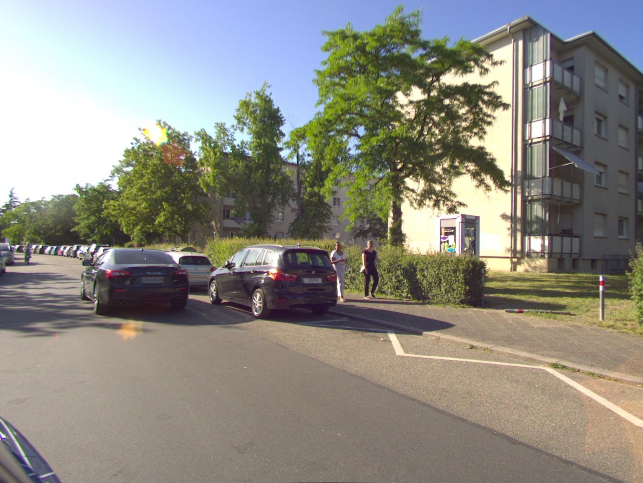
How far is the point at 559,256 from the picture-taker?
18610 mm

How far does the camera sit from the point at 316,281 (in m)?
8.58

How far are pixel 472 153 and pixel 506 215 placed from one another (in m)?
6.16

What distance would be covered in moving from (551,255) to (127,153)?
55.6m

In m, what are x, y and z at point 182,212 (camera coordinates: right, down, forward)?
(-15.63, -3.19, 45.41)

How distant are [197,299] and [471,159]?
39.0 ft

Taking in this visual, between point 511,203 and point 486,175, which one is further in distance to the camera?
point 511,203

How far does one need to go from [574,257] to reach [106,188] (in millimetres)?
75344

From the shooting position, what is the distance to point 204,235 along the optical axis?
182 feet

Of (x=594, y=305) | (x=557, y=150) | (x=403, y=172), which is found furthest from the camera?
(x=557, y=150)

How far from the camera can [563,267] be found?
62.8 ft

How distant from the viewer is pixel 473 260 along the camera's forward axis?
400 inches

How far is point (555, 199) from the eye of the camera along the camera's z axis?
18579mm

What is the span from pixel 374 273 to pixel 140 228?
52658 millimetres

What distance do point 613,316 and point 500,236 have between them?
11975 mm

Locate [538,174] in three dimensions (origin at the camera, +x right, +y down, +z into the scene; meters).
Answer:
(10.19, -3.05, 18.53)

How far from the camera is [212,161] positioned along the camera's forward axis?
39975mm

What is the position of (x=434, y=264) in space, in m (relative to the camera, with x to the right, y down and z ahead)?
(3.08, 0.60, 10.83)

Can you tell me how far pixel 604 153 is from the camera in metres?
21.6

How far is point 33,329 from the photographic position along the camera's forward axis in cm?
755

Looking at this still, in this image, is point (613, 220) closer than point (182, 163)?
Yes

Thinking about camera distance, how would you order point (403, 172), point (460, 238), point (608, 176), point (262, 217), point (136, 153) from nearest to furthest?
point (460, 238), point (403, 172), point (608, 176), point (262, 217), point (136, 153)

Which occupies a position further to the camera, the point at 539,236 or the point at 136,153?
the point at 136,153
